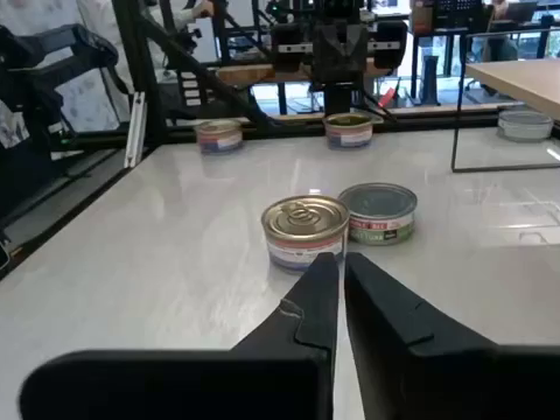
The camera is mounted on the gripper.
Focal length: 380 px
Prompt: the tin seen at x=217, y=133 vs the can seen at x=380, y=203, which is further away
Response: That's the tin.

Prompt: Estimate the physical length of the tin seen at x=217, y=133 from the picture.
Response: It's about 3.2 inches long.

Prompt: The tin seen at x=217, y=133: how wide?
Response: It measures about 2.2 inches.

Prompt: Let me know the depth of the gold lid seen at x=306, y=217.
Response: About 14.9 inches.

